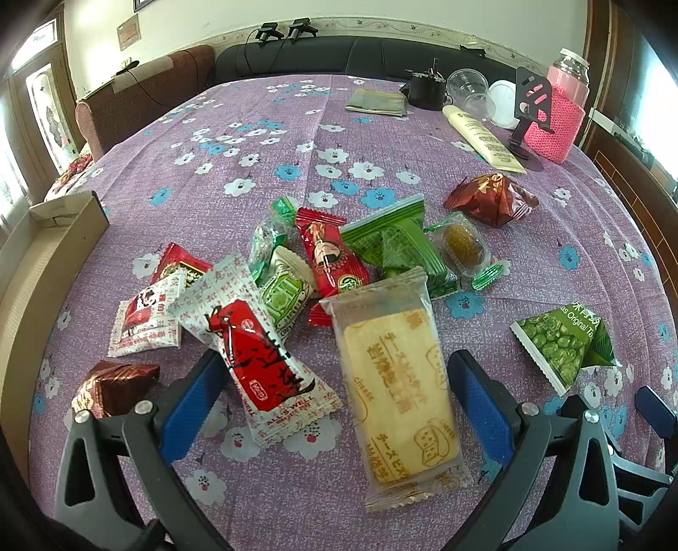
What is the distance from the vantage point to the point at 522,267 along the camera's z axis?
0.14 m

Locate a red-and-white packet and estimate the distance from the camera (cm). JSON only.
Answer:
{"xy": [254, 360], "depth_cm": 8.6}

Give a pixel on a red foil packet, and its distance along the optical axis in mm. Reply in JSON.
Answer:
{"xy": [492, 199], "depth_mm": 153}

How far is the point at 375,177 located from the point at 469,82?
0.997 feet

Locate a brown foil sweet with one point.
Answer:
[112, 388]

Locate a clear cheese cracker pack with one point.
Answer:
(396, 388)

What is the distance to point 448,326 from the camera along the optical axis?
4.83 inches

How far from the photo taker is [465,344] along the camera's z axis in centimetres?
11.6

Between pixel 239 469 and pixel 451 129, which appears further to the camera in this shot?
pixel 451 129

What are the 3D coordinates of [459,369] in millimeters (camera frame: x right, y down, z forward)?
(50, 37, 94)

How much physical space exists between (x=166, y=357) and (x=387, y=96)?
426mm

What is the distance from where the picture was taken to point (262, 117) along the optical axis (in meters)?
0.29

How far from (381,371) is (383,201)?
12.7cm

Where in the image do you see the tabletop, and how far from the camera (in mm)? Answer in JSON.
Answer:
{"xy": [382, 140], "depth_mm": 235}

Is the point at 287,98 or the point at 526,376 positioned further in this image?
the point at 287,98

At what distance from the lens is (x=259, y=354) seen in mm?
87

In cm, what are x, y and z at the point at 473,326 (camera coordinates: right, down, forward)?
(7.1, 2.4, 12.2)

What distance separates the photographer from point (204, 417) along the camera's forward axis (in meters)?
0.08

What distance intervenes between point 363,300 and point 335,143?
0.19 metres

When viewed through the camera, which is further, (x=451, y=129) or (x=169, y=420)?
(x=451, y=129)

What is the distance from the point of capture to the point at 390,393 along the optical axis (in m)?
0.08

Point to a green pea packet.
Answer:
(566, 343)

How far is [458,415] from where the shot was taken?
0.10 meters
